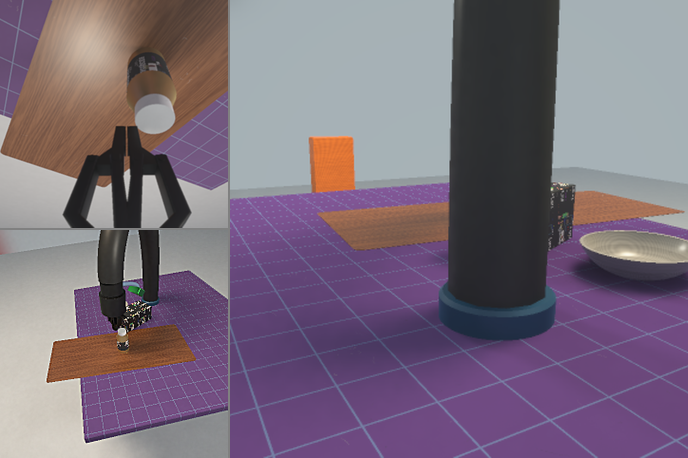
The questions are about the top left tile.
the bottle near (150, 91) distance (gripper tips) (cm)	4
